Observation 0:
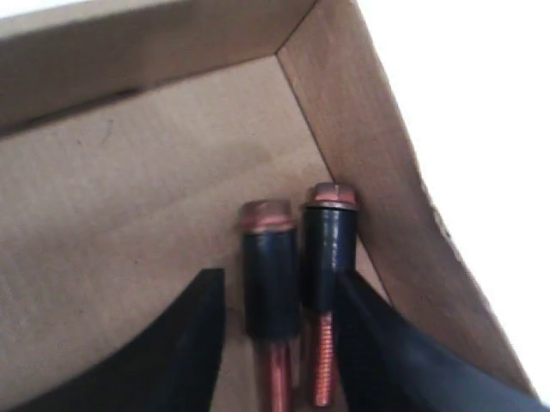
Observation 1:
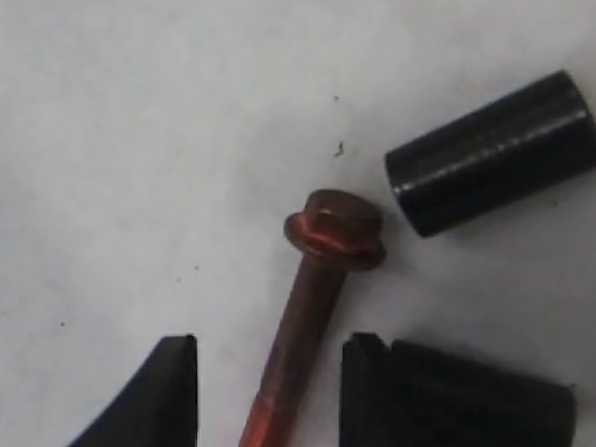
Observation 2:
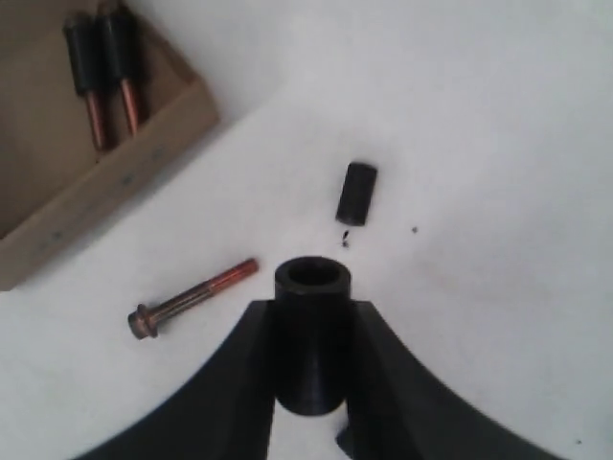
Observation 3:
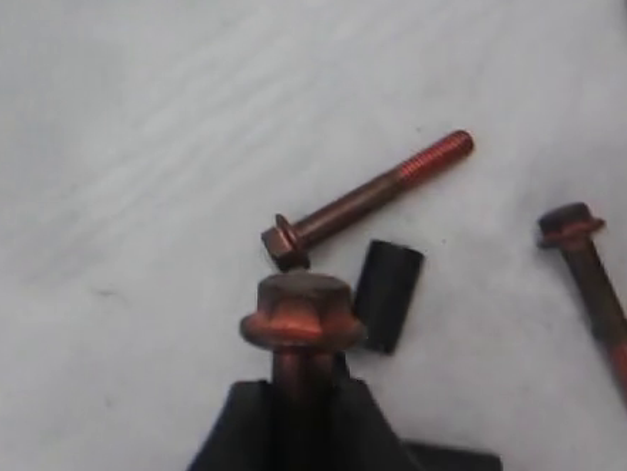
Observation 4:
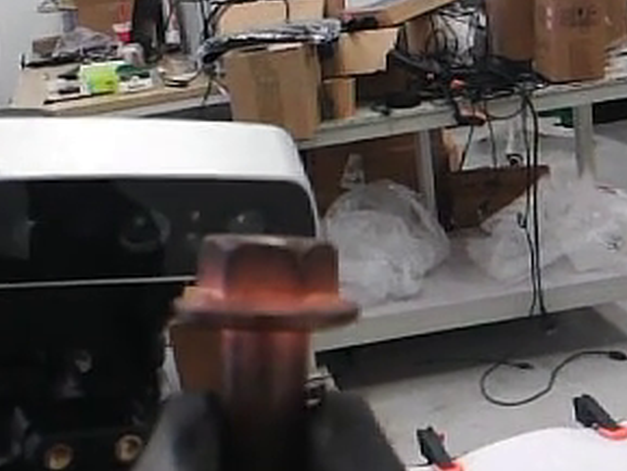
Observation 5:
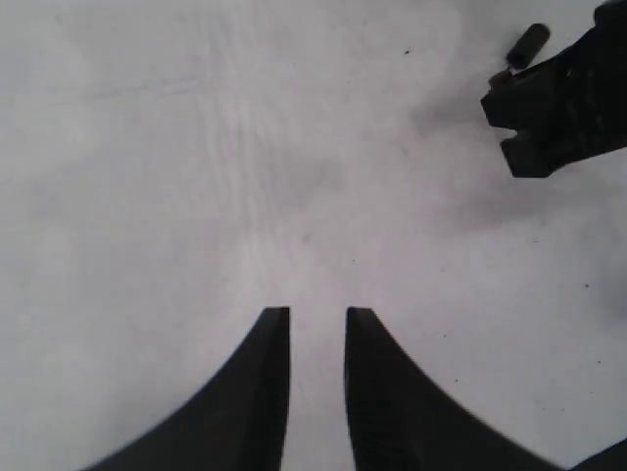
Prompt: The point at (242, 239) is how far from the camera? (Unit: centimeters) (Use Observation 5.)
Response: 33.9 centimetres

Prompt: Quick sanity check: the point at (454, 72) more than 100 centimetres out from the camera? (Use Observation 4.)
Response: yes

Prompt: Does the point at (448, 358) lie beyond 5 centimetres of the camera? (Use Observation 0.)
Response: yes

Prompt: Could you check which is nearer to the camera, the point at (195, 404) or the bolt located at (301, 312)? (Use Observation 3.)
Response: the bolt located at (301, 312)

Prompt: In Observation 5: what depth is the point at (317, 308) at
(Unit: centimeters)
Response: 34.3 centimetres

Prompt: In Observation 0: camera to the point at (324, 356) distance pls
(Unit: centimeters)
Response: 13.7 centimetres

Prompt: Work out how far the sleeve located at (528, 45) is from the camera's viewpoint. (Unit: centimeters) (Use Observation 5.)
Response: 42.0 centimetres

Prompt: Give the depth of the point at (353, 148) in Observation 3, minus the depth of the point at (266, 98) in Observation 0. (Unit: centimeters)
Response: 5.9 centimetres

